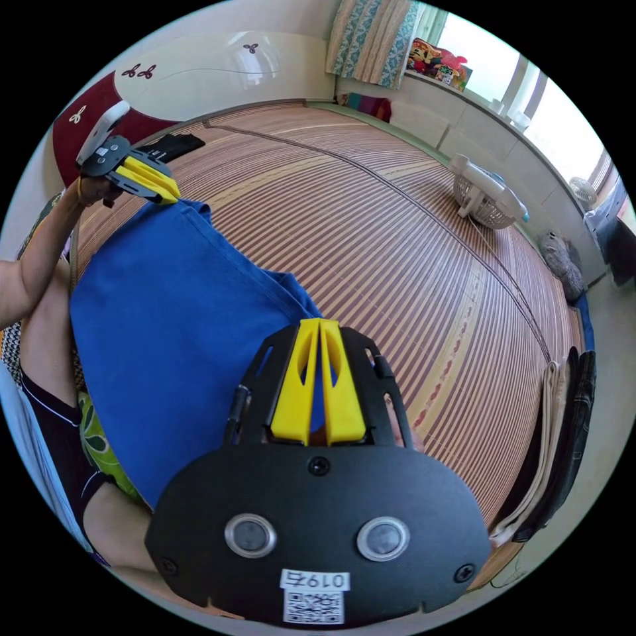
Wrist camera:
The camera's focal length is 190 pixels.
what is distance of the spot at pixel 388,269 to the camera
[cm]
Close to 32.7 cm.
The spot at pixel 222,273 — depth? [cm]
I'd say 27.1 cm.
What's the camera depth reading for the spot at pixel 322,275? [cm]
Looks like 30.3 cm.
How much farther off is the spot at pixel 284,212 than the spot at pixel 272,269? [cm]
5.0 cm, approximately.
